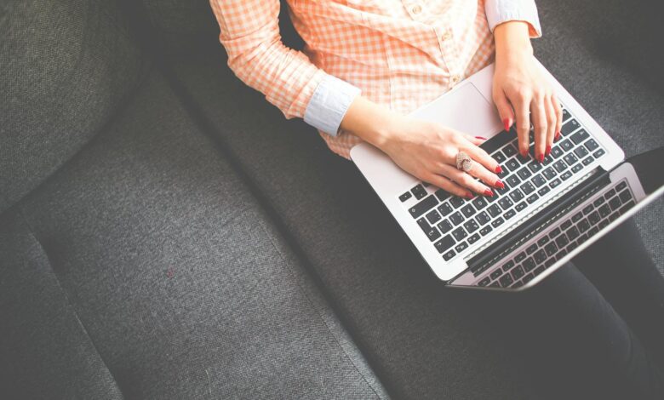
Which object, the laptop trackpad or the laptop keyboard near column 507, row 200, has the longer longest side?
Answer:
the laptop keyboard
How wide is the laptop near column 524, row 201 from the gripper's point of view? Measure in cm.
Answer:
28.0cm
depth from camera for the laptop keyboard near column 507, row 200
Measure in cm.
Answer:
67.9cm
